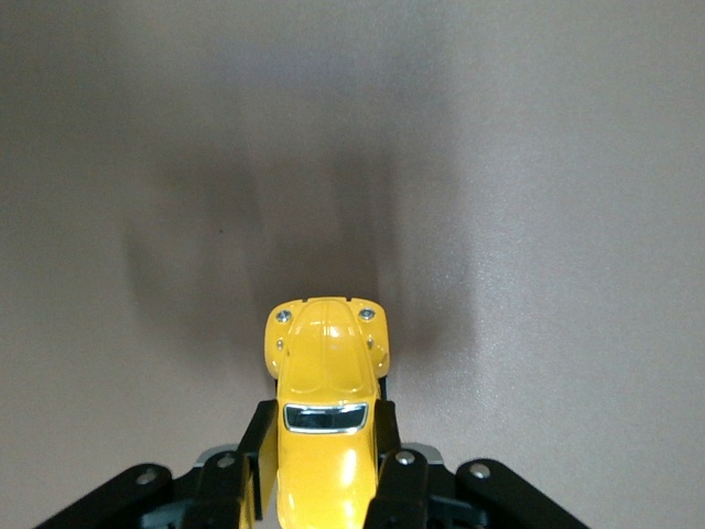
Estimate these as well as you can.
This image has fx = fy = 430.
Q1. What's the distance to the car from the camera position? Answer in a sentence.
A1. The car appears at a camera distance of 135 mm.

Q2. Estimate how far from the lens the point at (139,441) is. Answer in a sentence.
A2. Measured from the camera, the point at (139,441) is 191 mm away.

